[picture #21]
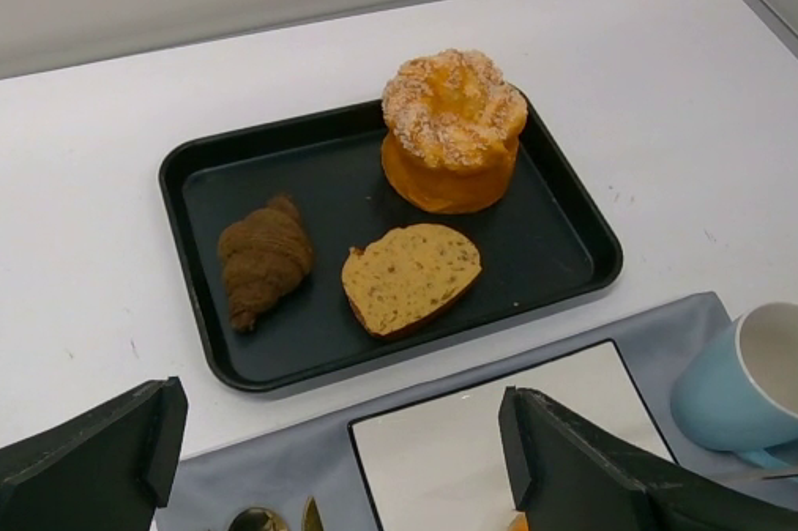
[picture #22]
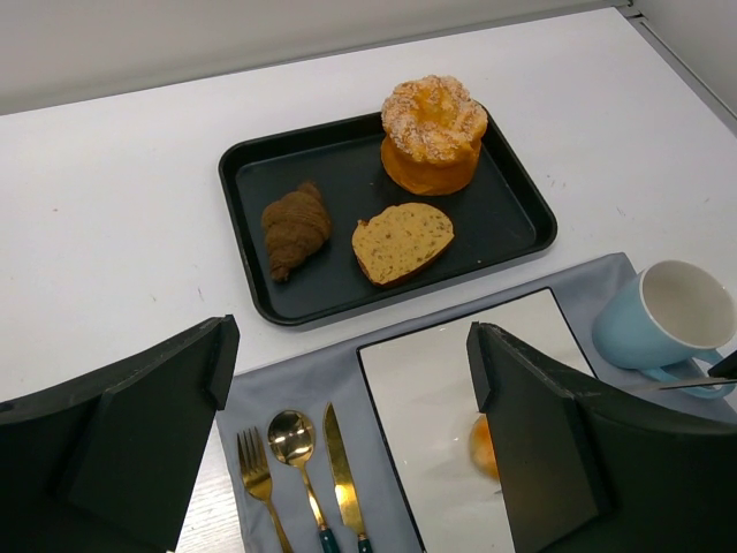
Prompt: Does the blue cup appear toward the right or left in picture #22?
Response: right

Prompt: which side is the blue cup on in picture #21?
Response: right

